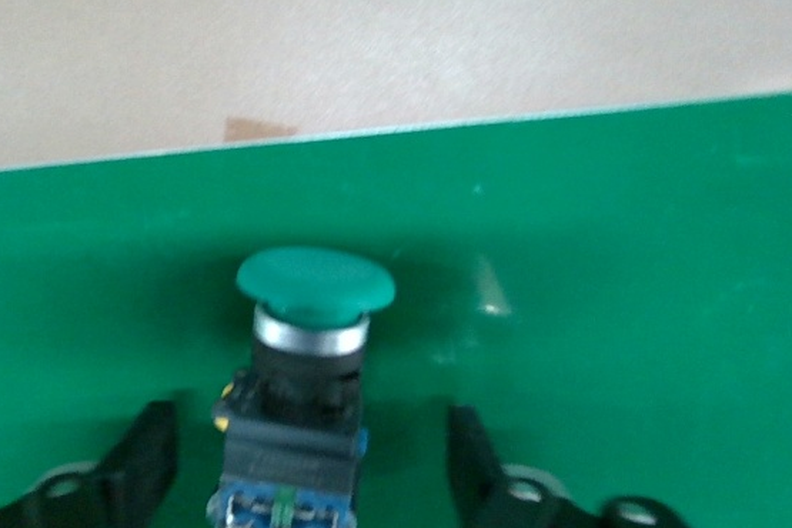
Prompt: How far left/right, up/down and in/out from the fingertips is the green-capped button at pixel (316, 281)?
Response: Approximately 0.2 cm to the right, 4.8 cm up and 1.9 cm back.

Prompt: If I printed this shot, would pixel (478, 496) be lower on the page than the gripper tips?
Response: Yes.

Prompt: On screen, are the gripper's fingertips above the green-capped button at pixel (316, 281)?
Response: No.

